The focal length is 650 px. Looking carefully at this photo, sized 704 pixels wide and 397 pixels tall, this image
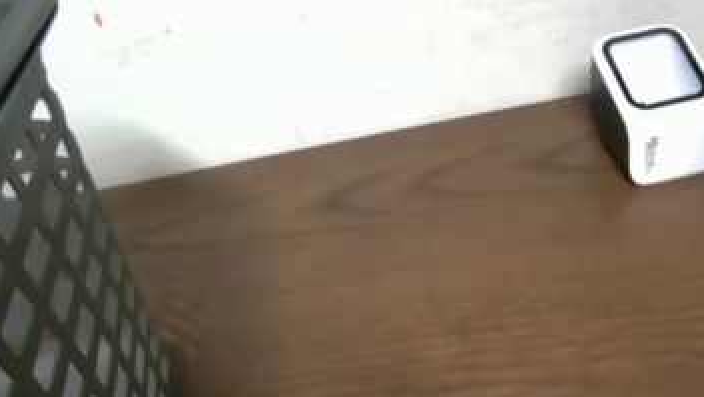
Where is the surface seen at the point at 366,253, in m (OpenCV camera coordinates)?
(0.013, 0.047, 0.548)

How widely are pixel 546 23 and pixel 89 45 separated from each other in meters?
0.424

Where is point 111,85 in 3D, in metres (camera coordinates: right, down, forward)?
(-0.224, -0.104, 0.647)

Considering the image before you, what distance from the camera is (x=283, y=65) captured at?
0.644 meters

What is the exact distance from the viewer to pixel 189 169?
70.4 centimetres

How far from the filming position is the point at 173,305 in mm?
546

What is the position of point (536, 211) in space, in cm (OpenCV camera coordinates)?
(15.8, 1.1, 54.6)

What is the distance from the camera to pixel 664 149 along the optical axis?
0.520 m

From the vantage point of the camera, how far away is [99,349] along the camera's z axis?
0.315m

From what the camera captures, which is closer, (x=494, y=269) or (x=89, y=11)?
(x=494, y=269)

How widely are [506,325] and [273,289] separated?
0.192 m

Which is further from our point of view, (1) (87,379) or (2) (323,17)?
(2) (323,17)

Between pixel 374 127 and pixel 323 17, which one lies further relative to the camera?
pixel 374 127

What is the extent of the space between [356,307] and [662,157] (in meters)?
0.282

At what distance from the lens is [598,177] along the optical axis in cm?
56.3

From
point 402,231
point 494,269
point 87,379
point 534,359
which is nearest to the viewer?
point 87,379

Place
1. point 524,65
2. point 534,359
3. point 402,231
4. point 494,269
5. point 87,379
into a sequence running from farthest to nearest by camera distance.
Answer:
point 524,65, point 402,231, point 494,269, point 534,359, point 87,379

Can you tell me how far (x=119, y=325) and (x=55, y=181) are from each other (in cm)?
8.6

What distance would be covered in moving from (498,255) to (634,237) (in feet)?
0.358

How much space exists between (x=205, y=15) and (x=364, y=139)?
18.9cm

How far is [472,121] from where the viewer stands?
2.207 feet

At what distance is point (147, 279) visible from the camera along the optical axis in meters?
0.578

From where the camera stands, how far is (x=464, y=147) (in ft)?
2.091
